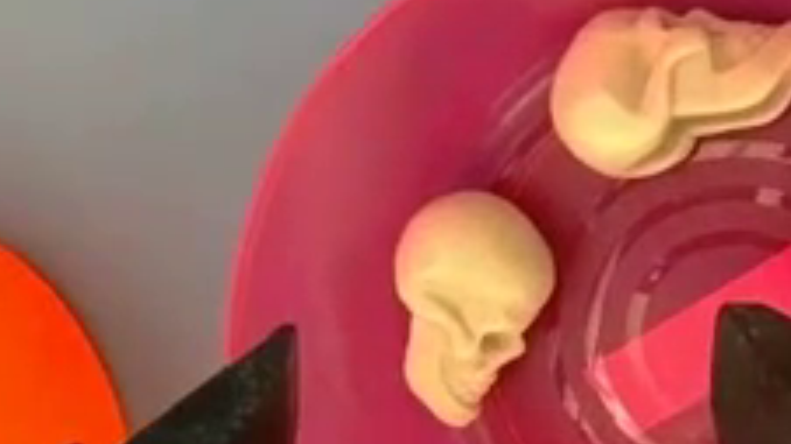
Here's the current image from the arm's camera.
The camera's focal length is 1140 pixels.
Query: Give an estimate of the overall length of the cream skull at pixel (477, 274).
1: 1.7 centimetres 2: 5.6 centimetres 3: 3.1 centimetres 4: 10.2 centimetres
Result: 3
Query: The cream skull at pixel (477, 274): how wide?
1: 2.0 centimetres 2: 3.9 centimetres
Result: 1
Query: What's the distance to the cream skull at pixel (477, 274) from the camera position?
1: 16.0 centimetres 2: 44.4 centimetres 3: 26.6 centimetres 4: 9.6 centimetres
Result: 1
